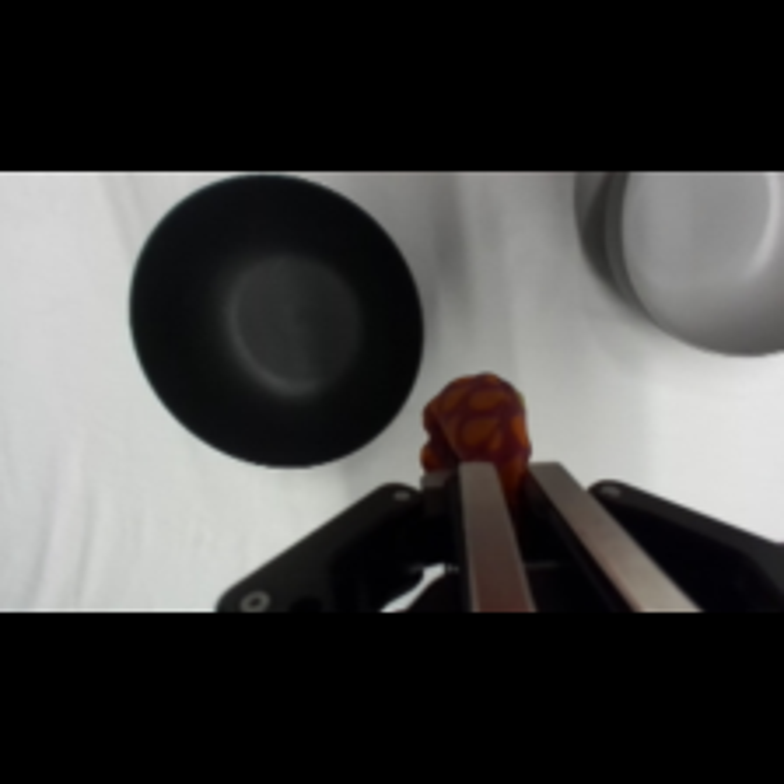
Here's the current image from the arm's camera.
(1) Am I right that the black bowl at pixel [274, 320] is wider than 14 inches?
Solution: no
